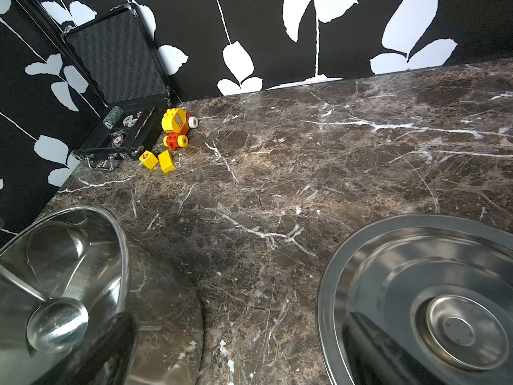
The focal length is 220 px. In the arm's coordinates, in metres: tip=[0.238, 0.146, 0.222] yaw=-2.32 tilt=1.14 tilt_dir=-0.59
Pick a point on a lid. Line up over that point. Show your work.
Lid: pixel (424, 266)
Where the gripper would land: (296, 353)
Error right in the picture ≈ 0.160 m
Error up in the picture ≈ 0.076 m
Picture right, in the arm's axes = (cos(yaw), sin(yaw)) = (cos(-2.32), sin(-2.32)) = (-0.681, -0.732)
Picture up, in the arm's axes = (-sin(yaw), cos(yaw)) = (0.732, -0.681)
Move = error right × picture right + error up × picture up = 0.160 × (-0.681, -0.732) + 0.076 × (0.732, -0.681) = (-0.053, -0.169) m
New position = tip + move = (0.238, 0.146) + (-0.053, -0.169) = (0.185, -0.023) m
Length of the move = √((-0.053)² + (-0.169)²) = 0.177 m
Lined up already (within 0.02 m)? 0.177 ≥ 0.02, so no
